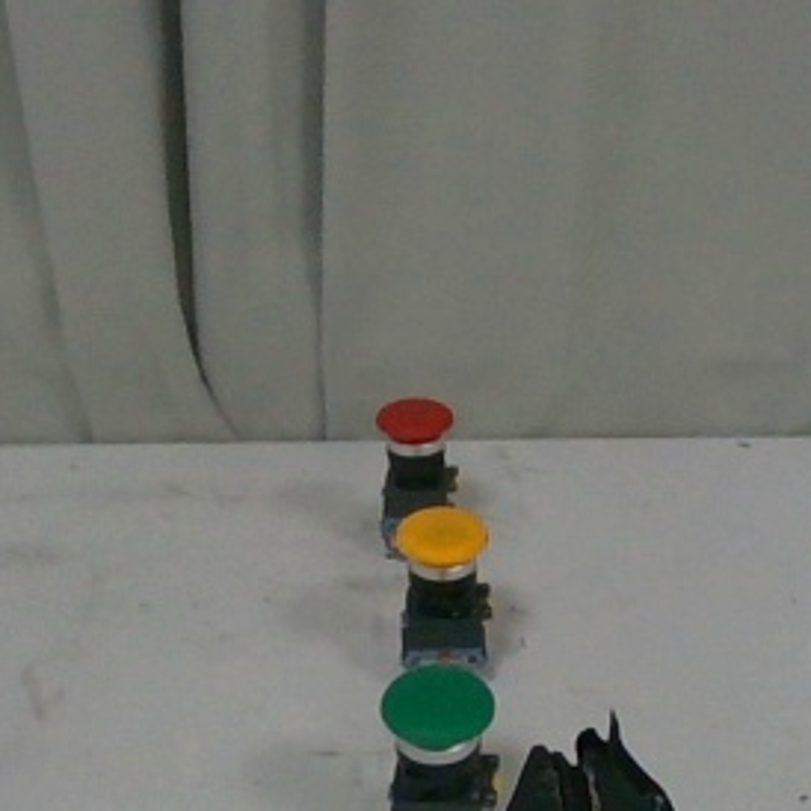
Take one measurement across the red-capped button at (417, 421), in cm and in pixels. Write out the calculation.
Real span ≈ 3.6 cm
Edge pixels: (377, 421), (451, 421)
Apparent span = 451 - 377 = 74 px
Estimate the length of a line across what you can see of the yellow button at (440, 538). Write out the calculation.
Real span ≈ 3.7 cm
Edge pixels: (395, 538), (486, 538)
Apparent span = 486 - 395 = 91 px
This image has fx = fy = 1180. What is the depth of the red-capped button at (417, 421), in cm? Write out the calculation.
Depth = focal length * real span / apparent span = 1180 * 3.6 / 74 = 57.4 cm
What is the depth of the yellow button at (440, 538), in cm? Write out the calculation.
Depth = focal length * real span / apparent span = 1180 * 3.7 / 91 = 48.0 cm
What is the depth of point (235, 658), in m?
0.534
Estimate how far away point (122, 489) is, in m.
0.664
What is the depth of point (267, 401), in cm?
68.6
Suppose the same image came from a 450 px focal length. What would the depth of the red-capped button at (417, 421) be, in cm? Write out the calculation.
Depth = focal length * real span / apparent span = 450 * 3.6 / 74 = 21.9 cm
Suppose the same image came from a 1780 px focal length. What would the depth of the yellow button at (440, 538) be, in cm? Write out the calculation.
Depth = focal length * real span / apparent span = 1780 * 3.7 / 91 = 72.4 cm
